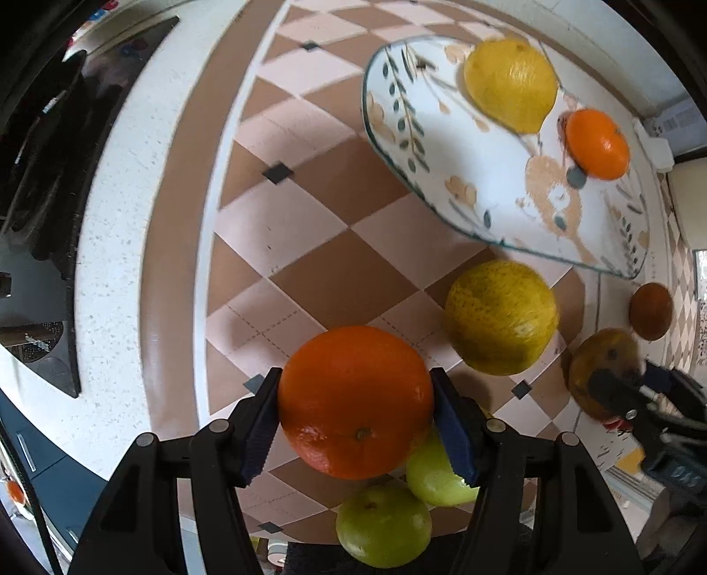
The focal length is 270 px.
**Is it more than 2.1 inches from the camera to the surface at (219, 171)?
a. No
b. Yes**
b.

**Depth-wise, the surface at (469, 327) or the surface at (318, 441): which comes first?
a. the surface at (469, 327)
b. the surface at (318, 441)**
b.

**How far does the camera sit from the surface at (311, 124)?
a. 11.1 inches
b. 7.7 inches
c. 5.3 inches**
c.

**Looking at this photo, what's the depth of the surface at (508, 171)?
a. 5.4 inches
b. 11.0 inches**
a.

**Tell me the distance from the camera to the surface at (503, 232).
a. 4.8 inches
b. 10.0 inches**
a.

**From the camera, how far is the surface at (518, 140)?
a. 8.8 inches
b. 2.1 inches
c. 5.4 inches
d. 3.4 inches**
c.

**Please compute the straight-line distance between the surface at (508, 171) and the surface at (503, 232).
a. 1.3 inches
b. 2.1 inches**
b.

